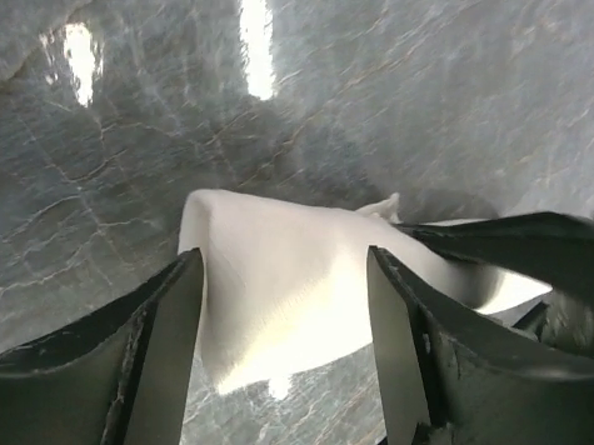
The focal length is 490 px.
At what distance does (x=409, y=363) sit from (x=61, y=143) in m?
0.104

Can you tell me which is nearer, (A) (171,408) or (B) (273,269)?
(A) (171,408)

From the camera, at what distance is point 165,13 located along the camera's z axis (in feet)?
0.444

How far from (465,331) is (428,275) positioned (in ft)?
0.395

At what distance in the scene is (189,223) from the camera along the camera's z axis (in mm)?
157

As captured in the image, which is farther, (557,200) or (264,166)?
(557,200)

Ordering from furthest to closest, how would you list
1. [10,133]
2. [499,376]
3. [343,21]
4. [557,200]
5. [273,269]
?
[557,200]
[343,21]
[273,269]
[10,133]
[499,376]

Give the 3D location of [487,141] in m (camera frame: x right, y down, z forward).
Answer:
(0.111, -0.047, 0.285)

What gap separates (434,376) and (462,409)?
0.51 inches

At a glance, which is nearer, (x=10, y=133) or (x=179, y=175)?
(x=10, y=133)

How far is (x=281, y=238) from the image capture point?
16.1cm

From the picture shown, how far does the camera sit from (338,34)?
0.593ft

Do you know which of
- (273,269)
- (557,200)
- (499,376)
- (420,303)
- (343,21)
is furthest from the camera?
(557,200)

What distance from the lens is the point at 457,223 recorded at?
0.282m

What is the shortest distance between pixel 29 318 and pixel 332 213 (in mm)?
105

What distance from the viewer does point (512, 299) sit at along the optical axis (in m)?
0.254

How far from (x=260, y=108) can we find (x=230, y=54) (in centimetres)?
2.3

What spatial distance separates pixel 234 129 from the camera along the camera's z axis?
0.543 ft

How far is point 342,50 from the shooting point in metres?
0.185

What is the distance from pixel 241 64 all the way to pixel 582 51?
0.282 meters

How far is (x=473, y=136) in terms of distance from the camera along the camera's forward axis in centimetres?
27.3

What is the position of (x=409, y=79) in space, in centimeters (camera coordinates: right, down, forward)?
(5.0, -6.4, 21.7)

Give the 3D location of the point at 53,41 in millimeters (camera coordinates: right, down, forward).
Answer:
(-61, -45, 119)
